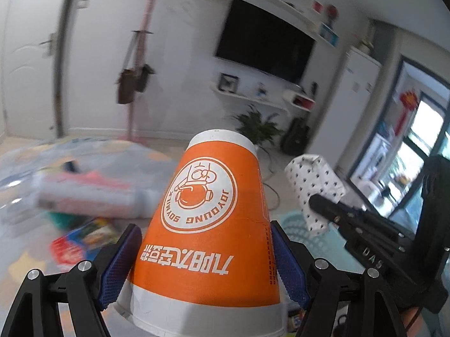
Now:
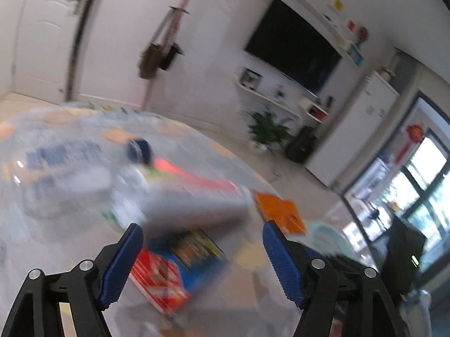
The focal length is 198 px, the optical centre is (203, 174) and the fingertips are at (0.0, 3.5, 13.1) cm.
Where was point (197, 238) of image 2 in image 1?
[104, 228]
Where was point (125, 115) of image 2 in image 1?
[75, 144]
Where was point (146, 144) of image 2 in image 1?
[71, 164]
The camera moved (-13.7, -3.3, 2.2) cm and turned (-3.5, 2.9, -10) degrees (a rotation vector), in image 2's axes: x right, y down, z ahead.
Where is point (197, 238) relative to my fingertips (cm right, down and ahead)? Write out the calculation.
In image 1: (104, 228)
Lens distortion: too large to triangulate
Depth by eye ≈ 19.0 cm
Right of the camera ≈ -0.7 cm
Down from the camera ≈ 6.4 cm
From the fingertips = (right, down, depth) − fingertips = (-0.7, 6.4, 19.0) − (0.0, 3.5, 13.1) = (-0.7, 2.9, 5.9) cm
Is that point where the fingertips would close? no
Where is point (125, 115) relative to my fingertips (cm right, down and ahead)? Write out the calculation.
In image 1: (75, 144)
Lens distortion: too large to triangulate
Depth by eye ≈ 30.5 cm
Right of the camera ≈ -13.3 cm
Down from the camera ≈ -10.0 cm
From the fingertips = (right, down, depth) − fingertips = (-13.3, -10.0, 30.5) − (0.0, 3.5, 13.1) = (-13.3, -13.5, 17.4) cm
Is that point where the fingertips would close? no
